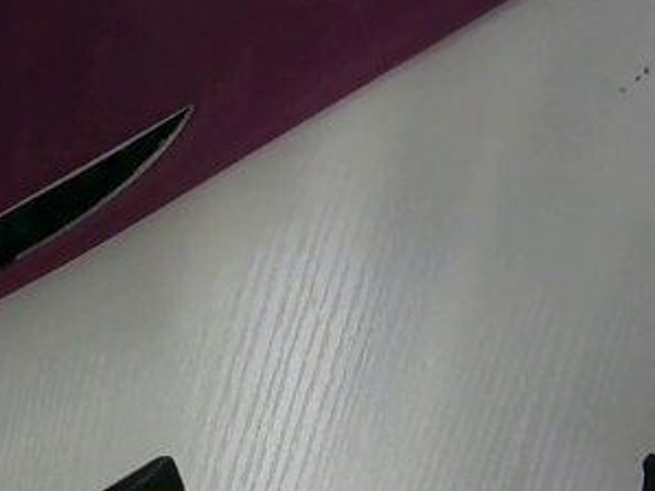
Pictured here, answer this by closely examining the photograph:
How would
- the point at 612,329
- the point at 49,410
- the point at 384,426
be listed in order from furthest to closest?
the point at 49,410
the point at 384,426
the point at 612,329

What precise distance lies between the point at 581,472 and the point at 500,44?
13.0 centimetres

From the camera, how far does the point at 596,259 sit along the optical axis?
246 millimetres

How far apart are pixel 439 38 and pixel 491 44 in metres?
0.02

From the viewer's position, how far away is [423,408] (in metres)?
0.26

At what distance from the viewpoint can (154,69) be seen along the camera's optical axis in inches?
11.94

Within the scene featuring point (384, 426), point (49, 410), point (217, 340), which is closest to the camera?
point (384, 426)

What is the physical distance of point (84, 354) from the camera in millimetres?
308

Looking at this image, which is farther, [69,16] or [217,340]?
[69,16]

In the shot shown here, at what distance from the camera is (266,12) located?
28.9 cm

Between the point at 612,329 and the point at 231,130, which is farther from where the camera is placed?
the point at 231,130

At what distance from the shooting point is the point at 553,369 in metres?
0.25

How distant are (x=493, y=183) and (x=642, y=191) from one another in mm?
44

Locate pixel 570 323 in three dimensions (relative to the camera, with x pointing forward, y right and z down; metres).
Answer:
(0.247, 0.072, 0.023)

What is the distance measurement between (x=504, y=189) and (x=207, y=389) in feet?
0.39

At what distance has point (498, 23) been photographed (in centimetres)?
26.1

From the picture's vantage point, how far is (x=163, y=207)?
0.30 meters

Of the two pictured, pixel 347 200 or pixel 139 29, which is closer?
pixel 347 200

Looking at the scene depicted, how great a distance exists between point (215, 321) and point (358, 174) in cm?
6.8

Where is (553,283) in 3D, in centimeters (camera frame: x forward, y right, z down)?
(25.0, 6.7, 1.1)

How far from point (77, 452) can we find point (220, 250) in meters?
0.09

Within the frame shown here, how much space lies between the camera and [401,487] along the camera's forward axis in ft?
0.86

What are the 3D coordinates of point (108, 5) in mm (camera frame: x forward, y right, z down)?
(311, -73, -80)
